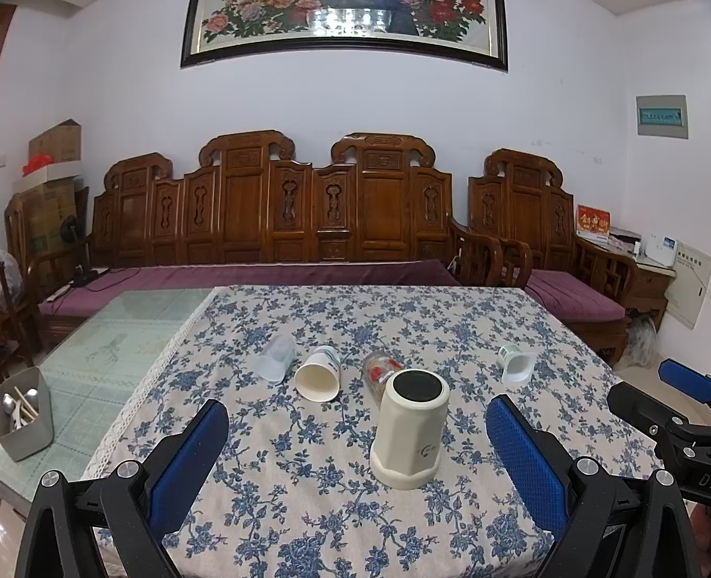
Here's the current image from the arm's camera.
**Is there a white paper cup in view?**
yes

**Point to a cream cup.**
(411, 433)

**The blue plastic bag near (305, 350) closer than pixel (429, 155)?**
I don't see a blue plastic bag.

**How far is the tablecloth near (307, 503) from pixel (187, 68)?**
about 2.01 m

